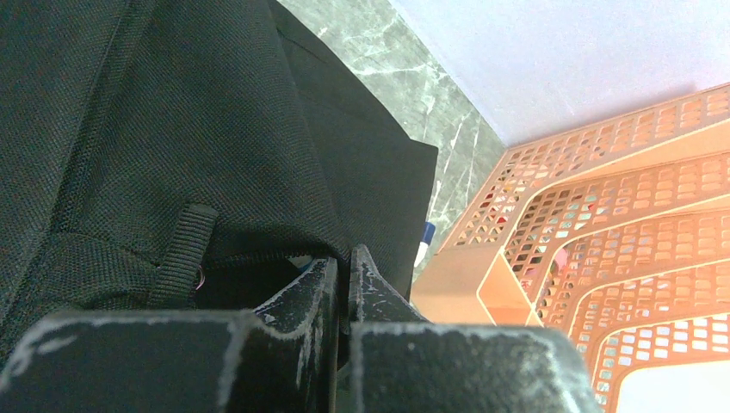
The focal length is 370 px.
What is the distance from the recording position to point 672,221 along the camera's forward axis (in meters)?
0.492

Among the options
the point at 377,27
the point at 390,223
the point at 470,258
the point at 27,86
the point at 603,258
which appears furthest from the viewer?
the point at 603,258

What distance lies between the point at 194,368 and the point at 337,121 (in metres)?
0.228

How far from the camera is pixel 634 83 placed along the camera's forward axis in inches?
17.96

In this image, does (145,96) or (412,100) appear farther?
(412,100)

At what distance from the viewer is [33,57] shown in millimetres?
136

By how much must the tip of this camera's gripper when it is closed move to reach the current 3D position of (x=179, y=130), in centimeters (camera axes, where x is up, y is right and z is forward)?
(5.0, -6.9, 0.2)

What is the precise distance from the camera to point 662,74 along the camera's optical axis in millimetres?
434

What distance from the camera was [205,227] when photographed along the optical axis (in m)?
0.138

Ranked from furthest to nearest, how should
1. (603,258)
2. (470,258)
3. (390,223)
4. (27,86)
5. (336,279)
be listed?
(603,258) > (470,258) > (390,223) > (27,86) > (336,279)

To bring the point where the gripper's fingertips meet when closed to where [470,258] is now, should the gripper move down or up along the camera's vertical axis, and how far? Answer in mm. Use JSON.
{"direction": "down", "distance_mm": 35}

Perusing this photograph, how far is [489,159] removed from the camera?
55.9 centimetres

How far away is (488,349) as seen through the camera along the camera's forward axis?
0.032m

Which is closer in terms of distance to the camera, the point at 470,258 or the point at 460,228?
the point at 470,258

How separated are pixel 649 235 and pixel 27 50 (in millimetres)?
632

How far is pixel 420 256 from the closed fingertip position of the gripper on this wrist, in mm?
286

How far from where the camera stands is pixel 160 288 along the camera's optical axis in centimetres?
12.6

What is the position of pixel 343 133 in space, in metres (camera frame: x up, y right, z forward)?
(0.050, -0.014, 0.246)

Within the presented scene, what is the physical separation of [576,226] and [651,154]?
133 millimetres

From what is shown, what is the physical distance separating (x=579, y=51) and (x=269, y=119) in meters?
0.444

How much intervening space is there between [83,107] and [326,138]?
12.8 centimetres

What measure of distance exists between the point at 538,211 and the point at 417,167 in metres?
0.345

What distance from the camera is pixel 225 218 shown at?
0.144 meters

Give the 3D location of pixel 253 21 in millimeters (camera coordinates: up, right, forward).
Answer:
(89, -52, 175)

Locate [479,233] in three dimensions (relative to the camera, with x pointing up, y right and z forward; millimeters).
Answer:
(-29, 137, 438)

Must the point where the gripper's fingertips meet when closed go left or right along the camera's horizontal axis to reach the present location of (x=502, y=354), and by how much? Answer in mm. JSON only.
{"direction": "right", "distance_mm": 18}
